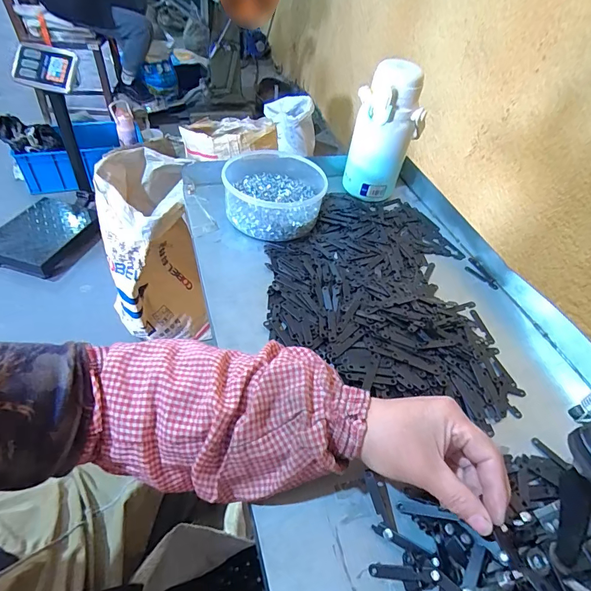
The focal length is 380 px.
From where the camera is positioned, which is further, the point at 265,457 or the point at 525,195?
the point at 525,195

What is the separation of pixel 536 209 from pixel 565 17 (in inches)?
21.94

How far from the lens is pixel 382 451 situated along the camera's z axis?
0.282 m

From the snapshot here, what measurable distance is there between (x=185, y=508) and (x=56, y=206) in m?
1.689

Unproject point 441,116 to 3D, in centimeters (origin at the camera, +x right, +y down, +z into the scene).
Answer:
(62.9, -77.1, 165.8)

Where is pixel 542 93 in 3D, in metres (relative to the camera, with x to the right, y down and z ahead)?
(0.784, -0.642, 1.221)

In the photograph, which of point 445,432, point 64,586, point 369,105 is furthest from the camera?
point 369,105

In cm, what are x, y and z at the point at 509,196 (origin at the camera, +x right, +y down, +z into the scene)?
(76.8, -35.4, 137.9)

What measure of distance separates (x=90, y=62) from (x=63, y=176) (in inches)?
35.59

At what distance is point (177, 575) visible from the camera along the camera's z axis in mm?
518

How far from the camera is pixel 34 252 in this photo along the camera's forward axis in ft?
4.768

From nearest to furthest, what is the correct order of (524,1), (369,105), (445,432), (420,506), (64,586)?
(445,432), (420,506), (64,586), (369,105), (524,1)

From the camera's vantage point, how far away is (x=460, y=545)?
0.957ft

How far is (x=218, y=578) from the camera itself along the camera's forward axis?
0.651 meters

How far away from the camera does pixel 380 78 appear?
1.800ft

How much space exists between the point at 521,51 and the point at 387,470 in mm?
1524

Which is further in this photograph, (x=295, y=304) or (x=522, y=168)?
(x=522, y=168)

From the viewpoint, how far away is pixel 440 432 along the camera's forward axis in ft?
0.922

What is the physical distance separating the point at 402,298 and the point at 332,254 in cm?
12.6

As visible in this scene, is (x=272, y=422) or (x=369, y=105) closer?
(x=272, y=422)

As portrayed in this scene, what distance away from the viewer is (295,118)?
216.4 cm

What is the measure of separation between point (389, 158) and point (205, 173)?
0.298 m

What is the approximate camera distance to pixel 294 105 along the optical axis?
2184mm
